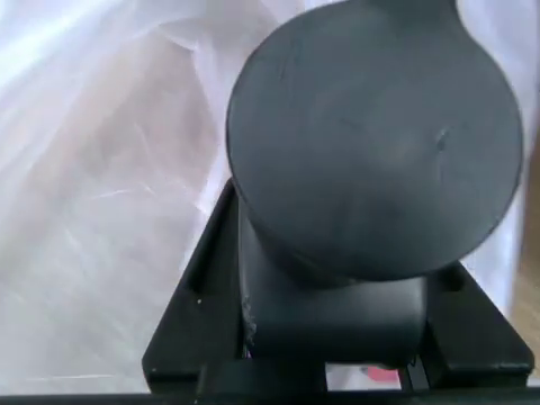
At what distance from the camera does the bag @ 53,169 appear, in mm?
213 mm
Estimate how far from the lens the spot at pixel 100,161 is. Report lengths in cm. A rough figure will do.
21 cm
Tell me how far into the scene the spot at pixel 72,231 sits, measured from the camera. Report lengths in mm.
203 mm
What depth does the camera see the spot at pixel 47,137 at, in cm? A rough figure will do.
22 cm
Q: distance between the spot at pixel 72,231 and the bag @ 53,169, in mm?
40 mm
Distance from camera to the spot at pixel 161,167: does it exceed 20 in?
no
